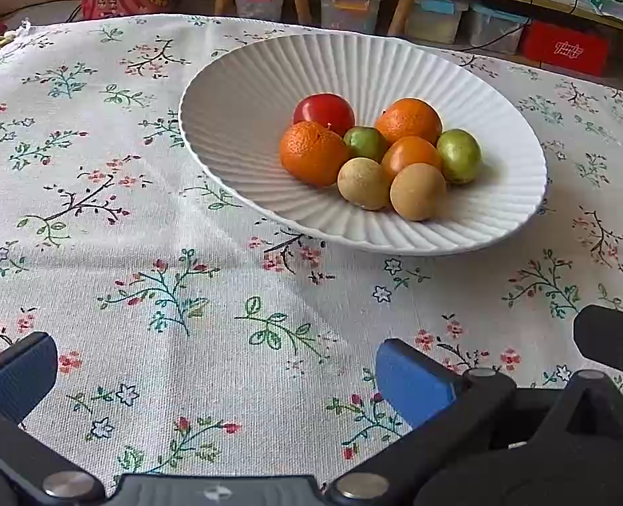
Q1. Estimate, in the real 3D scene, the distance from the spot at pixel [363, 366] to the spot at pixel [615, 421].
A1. 14.0 centimeters

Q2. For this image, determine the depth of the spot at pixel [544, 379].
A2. 21.4 centimeters

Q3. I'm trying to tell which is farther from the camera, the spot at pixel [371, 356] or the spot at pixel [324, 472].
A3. the spot at pixel [371, 356]

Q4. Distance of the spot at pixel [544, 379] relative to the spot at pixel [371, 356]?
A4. 8.6 centimeters

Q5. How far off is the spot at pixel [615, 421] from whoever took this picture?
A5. 7.9 centimeters

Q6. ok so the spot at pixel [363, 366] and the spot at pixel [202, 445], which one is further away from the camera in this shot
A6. the spot at pixel [363, 366]

